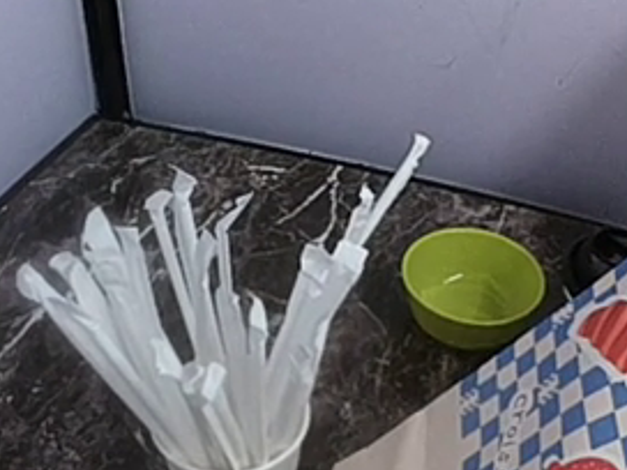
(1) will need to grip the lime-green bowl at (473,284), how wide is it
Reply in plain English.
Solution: The real-world width of the lime-green bowl at (473,284) is close to 4.5 inches.
